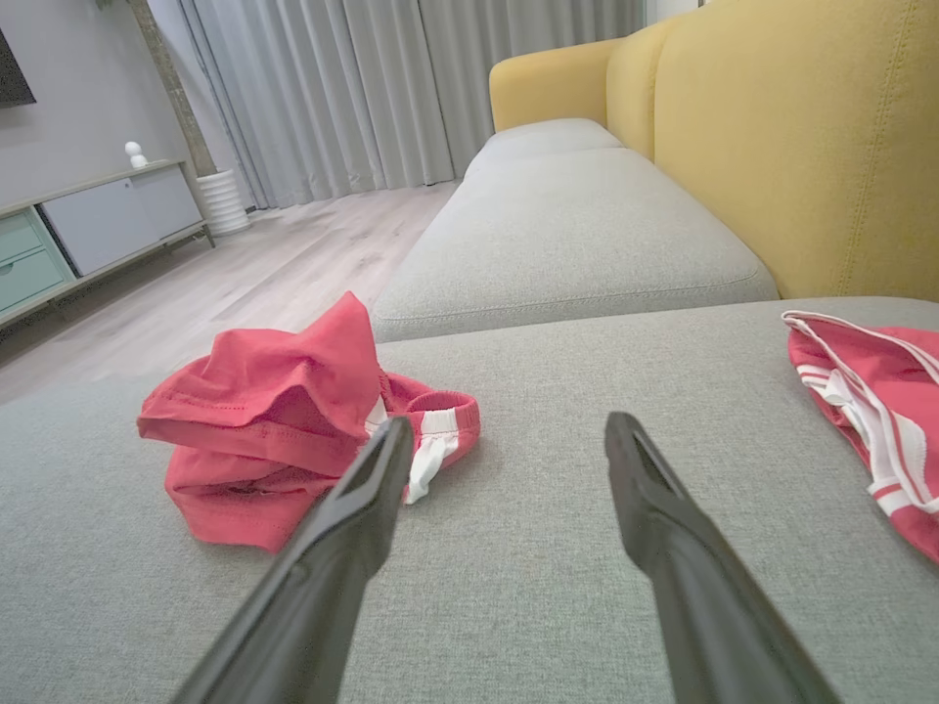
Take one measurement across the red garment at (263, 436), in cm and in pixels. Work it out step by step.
Real size ≈ 14.8 cm
Edge pixels: (168, 471), (416, 381)
Apparent size = √((416 − 168)² + (471 − 381)²) = 264 px
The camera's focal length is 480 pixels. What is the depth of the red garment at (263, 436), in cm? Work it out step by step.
Depth = focal length × real size ÷ apparent size = 480 × 14.8 ÷ 264 = 26.9 cm
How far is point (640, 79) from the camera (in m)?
1.522
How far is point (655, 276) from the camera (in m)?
0.607
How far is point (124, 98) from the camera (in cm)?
262.5
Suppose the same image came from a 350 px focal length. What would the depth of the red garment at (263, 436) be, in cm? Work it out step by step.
Depth = focal length × real size ÷ apparent size = 350 × 14.8 ÷ 264 = 19.6 cm
